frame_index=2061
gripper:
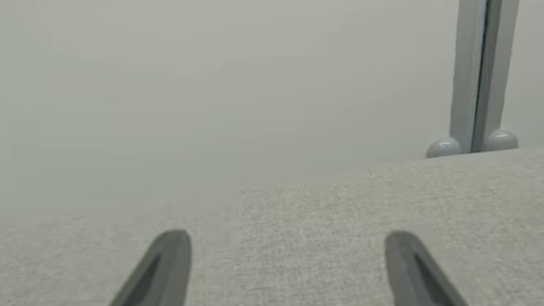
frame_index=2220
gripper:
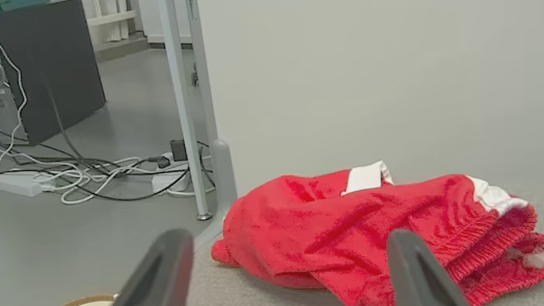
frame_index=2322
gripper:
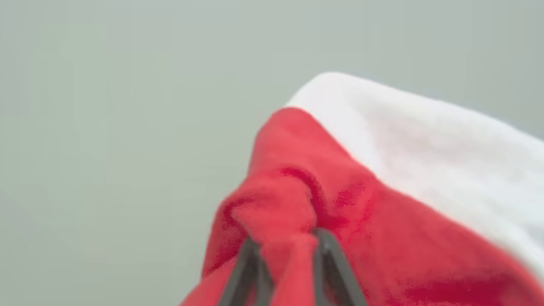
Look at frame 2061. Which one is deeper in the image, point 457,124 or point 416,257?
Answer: point 457,124
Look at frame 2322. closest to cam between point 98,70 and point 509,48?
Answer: point 509,48
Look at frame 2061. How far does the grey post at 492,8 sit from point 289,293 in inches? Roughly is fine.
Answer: 19
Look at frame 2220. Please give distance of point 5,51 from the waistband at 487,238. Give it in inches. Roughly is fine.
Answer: 73
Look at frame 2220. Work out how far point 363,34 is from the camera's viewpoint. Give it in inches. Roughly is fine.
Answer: 32
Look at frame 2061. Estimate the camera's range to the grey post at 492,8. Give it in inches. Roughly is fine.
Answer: 22
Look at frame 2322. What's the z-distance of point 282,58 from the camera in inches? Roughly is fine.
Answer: 19
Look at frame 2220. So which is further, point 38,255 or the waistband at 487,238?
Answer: point 38,255
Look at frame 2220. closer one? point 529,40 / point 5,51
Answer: point 529,40
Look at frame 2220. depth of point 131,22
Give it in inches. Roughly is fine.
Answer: 142
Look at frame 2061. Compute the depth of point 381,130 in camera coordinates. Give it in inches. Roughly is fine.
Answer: 23
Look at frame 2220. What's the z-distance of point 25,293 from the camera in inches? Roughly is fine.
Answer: 42
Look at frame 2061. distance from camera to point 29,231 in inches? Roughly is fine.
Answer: 11
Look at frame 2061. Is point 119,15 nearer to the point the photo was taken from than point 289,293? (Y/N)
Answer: N.
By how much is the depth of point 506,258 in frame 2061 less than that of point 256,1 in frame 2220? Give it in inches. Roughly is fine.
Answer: 27
